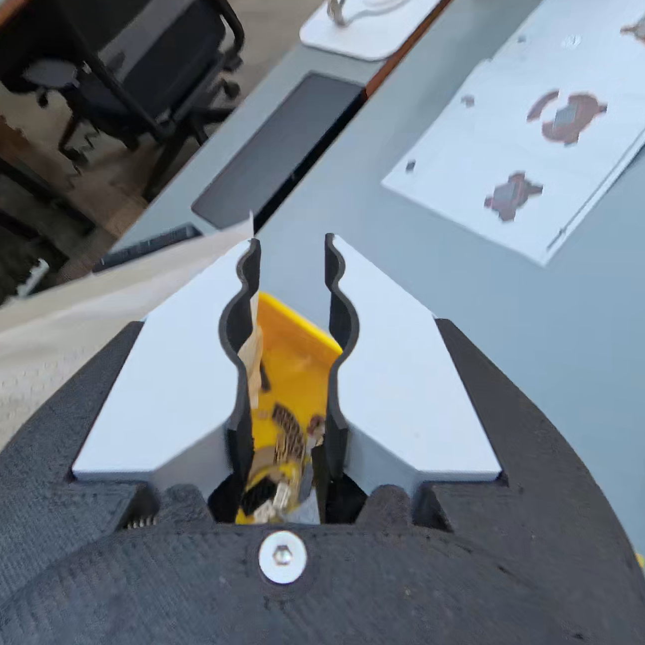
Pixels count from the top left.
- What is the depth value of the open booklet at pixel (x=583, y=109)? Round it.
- approximately 0.37 meters
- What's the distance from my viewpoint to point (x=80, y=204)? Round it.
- approximately 1.77 meters
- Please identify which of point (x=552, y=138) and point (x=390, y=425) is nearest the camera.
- point (x=390, y=425)
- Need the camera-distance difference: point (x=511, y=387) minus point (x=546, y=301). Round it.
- approximately -0.26 meters
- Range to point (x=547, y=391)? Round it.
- approximately 0.32 meters
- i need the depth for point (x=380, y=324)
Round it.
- approximately 0.09 meters
